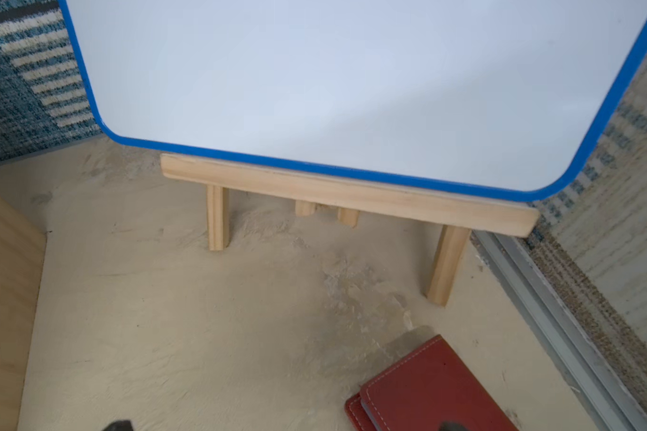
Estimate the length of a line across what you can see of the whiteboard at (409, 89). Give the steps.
Physical size ≈ 29.8 cm
Opposite edges: (87, 89), (624, 89)
Apparent size = 624 - 87 = 537 px
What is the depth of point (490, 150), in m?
0.167
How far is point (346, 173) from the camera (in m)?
0.194
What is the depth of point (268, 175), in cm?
20.0
